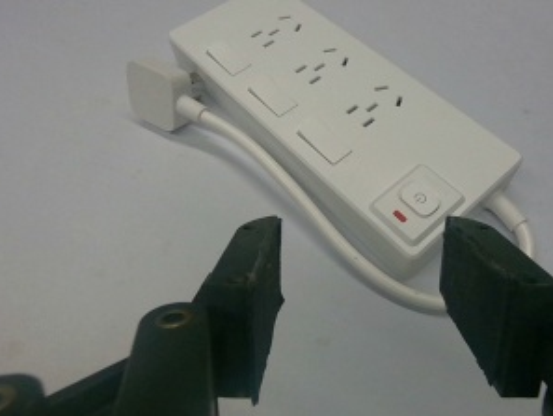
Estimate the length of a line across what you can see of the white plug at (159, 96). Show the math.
Actual size ≈ 3.7 cm
Opposite edges: (159, 62), (159, 127)
Apparent size = 127 - 62 = 65 px
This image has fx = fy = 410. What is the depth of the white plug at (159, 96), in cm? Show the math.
Distance from the camera = focal length · actual size / apparent size = 410 · 3.7 / 65 = 23.3 cm
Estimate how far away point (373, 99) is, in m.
0.22
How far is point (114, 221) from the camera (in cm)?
22.0
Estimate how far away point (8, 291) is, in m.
0.20
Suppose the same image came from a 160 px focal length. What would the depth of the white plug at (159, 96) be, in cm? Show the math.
Distance from the camera = focal length · actual size / apparent size = 160 · 3.7 / 65 = 9.1 cm
